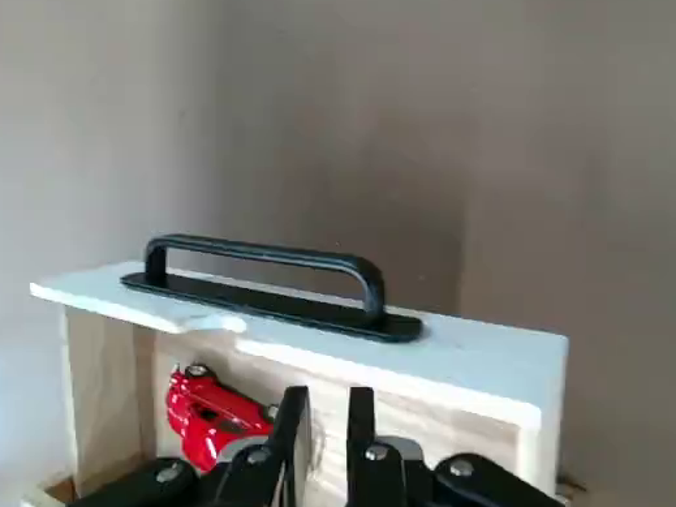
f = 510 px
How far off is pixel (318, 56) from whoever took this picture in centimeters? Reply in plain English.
Somewhere near 40.1 cm.
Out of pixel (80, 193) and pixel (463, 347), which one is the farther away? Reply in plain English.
It's pixel (80, 193).
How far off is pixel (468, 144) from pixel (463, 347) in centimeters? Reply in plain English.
roughly 17.7 cm
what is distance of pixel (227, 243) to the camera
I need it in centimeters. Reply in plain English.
I'd estimate 28.9 cm.
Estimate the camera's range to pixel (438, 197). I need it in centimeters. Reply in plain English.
That's 37.3 cm.
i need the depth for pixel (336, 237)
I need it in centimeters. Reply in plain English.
Somewhere near 42.9 cm.
